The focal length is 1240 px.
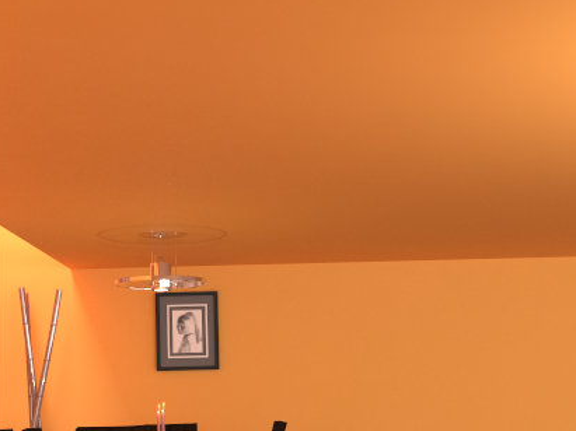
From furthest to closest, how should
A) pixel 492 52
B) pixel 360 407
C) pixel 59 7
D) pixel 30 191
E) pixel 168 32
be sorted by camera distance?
pixel 360 407 > pixel 30 191 > pixel 492 52 > pixel 168 32 > pixel 59 7

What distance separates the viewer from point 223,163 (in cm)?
442

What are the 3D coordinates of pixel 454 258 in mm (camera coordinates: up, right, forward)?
(-248, 970, 7197)

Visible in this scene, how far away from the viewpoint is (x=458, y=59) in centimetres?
321

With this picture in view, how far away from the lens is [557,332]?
7.19m

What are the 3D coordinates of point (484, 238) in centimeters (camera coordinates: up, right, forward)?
(-12, 102, 643)

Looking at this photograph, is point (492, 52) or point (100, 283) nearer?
point (492, 52)

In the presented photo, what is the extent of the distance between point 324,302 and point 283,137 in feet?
10.8

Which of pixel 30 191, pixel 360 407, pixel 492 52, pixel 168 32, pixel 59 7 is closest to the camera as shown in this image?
pixel 59 7

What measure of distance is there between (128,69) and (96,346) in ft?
13.7

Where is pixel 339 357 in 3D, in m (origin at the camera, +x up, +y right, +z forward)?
(-0.83, 0.30, 7.19)

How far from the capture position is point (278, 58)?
3175mm

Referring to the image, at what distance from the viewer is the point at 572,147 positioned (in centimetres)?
428

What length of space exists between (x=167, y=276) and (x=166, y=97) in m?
2.34

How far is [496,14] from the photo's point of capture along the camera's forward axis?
113 inches

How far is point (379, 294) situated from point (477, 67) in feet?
13.3

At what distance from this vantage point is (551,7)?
2.82m

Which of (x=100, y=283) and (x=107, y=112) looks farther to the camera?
(x=100, y=283)

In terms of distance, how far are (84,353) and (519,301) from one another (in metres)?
2.55

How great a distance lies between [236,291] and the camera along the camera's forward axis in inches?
286

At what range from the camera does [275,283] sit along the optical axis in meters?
7.27

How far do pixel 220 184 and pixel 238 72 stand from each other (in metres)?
1.54
